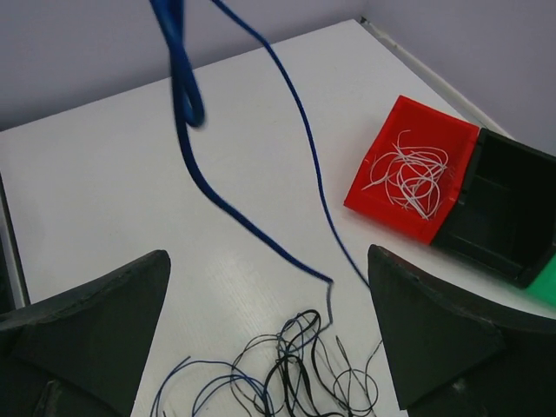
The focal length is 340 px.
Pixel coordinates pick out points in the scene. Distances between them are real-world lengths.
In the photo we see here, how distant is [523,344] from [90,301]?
0.310 ft

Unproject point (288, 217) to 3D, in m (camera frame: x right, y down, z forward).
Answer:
(0.013, 0.009, 0.473)

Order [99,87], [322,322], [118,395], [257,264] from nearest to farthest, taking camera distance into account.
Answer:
[118,395] < [322,322] < [257,264] < [99,87]

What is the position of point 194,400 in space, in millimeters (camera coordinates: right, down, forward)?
(-90, 198, 357)

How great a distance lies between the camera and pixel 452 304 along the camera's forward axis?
8.3cm

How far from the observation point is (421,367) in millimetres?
93

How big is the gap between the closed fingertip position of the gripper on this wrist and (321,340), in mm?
278

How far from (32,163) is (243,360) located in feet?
1.371

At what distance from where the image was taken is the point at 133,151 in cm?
51.8

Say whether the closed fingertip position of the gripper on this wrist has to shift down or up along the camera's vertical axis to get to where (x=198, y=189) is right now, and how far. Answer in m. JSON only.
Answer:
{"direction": "up", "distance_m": 0.049}

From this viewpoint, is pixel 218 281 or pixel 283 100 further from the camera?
pixel 283 100

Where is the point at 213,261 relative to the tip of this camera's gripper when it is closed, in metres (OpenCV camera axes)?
(-0.079, 0.045, 0.286)

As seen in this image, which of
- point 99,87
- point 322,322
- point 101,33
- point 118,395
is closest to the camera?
point 118,395

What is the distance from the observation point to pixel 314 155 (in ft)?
1.739

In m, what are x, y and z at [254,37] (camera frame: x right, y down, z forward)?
(-0.047, -0.332, 0.655)

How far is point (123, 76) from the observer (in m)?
0.589

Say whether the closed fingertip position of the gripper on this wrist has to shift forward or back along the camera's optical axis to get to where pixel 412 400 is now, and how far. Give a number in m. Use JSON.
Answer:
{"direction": "back", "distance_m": 0.048}

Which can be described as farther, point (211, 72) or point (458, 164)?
point (211, 72)

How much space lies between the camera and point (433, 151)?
1.667ft

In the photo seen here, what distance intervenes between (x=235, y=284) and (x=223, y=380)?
10.7 centimetres

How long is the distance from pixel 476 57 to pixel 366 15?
0.287 metres

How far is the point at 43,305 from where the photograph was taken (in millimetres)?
86

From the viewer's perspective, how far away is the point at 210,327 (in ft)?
1.289

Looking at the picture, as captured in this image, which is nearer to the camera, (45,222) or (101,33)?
(45,222)

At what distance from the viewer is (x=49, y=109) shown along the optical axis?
22.38 inches

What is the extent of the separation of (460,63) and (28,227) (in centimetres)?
73.2

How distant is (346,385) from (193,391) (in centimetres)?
16.4
